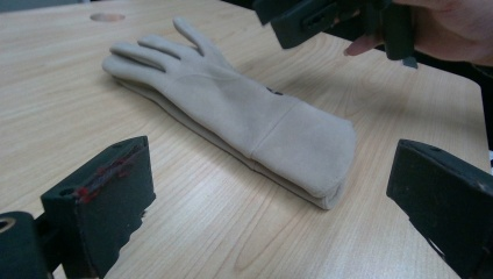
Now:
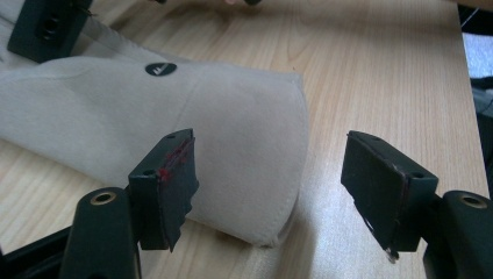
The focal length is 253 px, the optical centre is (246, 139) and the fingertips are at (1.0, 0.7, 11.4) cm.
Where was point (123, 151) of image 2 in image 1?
[244, 126]
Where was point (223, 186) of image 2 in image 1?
[301, 159]
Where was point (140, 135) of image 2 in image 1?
[257, 120]
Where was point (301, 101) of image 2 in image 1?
[353, 136]
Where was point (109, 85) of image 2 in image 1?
[244, 90]
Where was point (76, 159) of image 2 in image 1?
[215, 123]
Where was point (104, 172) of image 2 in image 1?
[230, 135]
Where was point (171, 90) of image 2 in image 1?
[280, 102]
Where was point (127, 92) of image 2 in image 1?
[254, 96]
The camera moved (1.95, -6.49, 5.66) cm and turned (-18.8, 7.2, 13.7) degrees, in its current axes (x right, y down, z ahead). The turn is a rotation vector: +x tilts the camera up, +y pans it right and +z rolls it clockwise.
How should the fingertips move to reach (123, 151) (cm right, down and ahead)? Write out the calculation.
Same point in image 1: (244, 126)
Lens distortion: small
Without the rotation = (244, 126) rotated by (18.8, -7.2, -13.7) degrees = (197, 43)
Shift in y = 43 - 151 = -108 px
Pixels from centre = 43 - 139 = -96 px
Depth = (focal length * move down - pixels from centre * move ahead) / shift = (253 * (-6.49) - (-96) * 5.66) / (-108) = (-1641.97 - (-543.36)) / (-108) = -1098.61 / (-108) = 10.2 cm
Right of the camera = (x - centre x) * depth / focal length = (123 - 246) * 10.2 / 253 = -5.0 cm
Down from the camera = (y - centre y) * depth / focal length = (151 - 139) * 10.2 / 253 = 0.5 cm
Offset = (right, down, depth) - fingertips = (-5.0, 0.5, 10.2) - (1.0, 0.7, 11.4) = (-6.0, -0.2, -1.2) cm
Between the fingers? no
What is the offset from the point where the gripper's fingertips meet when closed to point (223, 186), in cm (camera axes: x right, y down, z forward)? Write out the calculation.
Same point in image 1: (301, 159)
Lens distortion: small
Without the rotation = (301, 159) rotated by (18.8, -7.2, -13.7) degrees = (263, 66)
Shift in y = 66 - 186 = -120 px
Pixels from centre = 66 - 139 = -73 px
Depth = (focal length * move down - pixels from centre * move ahead) / shift = (253 * (-6.49) - (-73) * 5.66) / (-120) = (-1641.97 - (-413.18)) / (-120) = -1228.79 / (-120) = 10.2 cm
Right of the camera = (x - centre x) * depth / focal length = (223 - 246) * 10.2 / 253 = -0.9 cm
Down from the camera = (y - centre y) * depth / focal length = (186 - 139) * 10.2 / 253 = 1.9 cm
Offset = (right, down, depth) - fingertips = (-0.9, 1.9, 10.2) - (1.0, 0.7, 11.4) = (-1.9, 1.2, -1.2) cm
Between the fingers? yes
